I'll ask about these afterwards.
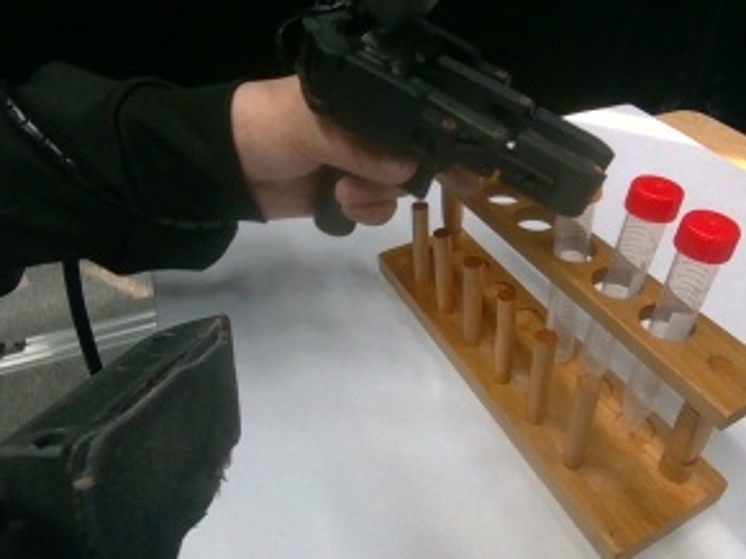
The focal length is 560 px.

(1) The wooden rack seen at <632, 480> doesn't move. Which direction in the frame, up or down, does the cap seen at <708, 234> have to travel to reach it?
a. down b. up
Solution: a
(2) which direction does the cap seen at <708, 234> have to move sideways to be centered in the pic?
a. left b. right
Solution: a
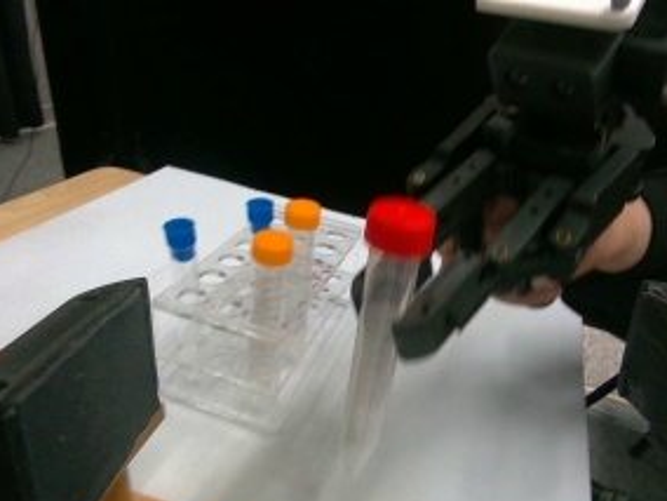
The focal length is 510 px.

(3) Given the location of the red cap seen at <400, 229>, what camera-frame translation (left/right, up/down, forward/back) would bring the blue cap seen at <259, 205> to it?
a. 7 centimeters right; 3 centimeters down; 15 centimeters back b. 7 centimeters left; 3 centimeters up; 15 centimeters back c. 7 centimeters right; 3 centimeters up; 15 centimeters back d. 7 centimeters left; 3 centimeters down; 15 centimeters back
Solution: a
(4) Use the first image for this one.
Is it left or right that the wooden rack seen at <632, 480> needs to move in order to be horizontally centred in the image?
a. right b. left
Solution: b
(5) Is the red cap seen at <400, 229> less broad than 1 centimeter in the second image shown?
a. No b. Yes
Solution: a
